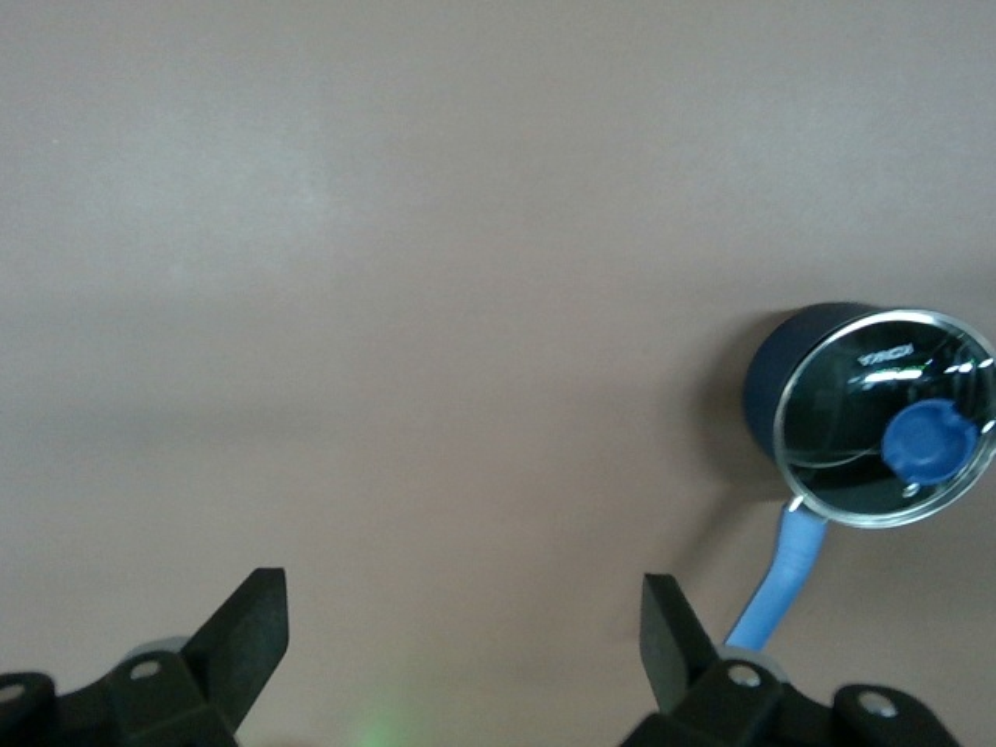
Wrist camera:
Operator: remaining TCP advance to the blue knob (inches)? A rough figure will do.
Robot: 10 in
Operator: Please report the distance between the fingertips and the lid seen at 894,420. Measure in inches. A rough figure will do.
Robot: 14 in
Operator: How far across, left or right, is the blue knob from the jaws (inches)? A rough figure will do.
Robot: 12 in right
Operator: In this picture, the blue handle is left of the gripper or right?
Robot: right
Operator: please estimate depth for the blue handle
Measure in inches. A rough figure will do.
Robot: 19 in
